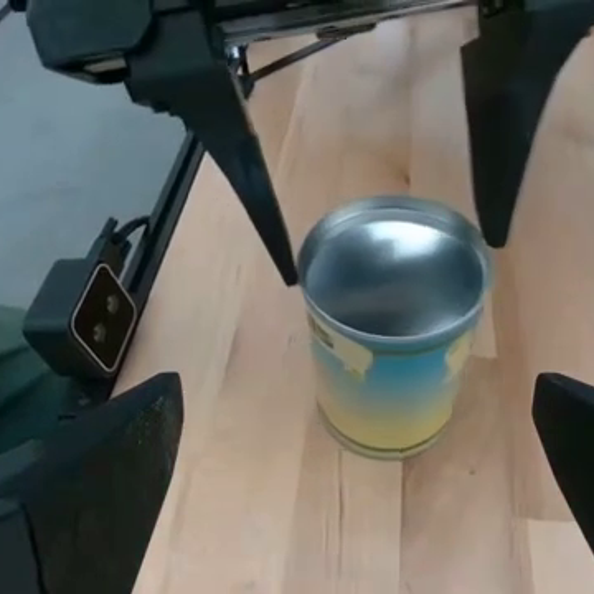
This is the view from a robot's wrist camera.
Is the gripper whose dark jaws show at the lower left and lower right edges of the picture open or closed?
It is open
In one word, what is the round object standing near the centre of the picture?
Can
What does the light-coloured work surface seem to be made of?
Wood
How far away does the can located at column 395, row 322 sit from the point where this was shot in cm? Number only.
17.3
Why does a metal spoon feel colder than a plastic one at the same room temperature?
Metal conducts heat away from your hand faster than plastic does.
Before I do anything, I need to know how wide the can located at column 395, row 322 is. Report lengths in cm. Number only.
5.6
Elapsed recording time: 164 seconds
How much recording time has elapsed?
164 seconds
